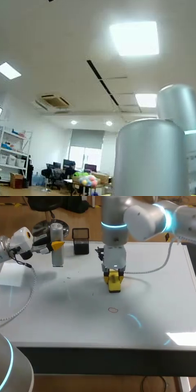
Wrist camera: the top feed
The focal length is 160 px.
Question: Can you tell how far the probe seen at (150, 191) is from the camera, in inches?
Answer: The distance between the lens and the probe seen at (150, 191) is 2.6 inches.

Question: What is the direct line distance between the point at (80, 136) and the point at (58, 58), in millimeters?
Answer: The distance from the point at (80, 136) to the point at (58, 58) is 3752 millimeters.

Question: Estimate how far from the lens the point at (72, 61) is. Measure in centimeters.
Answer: The distance from the camera to the point at (72, 61) is 273.0 centimeters.

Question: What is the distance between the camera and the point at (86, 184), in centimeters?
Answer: The point at (86, 184) lies at roughly 189.7 centimeters from the camera.

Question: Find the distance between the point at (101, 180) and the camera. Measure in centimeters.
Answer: From the viewpoint of this photo, the point at (101, 180) is 241.3 centimeters away.

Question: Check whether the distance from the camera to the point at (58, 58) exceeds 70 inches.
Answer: yes

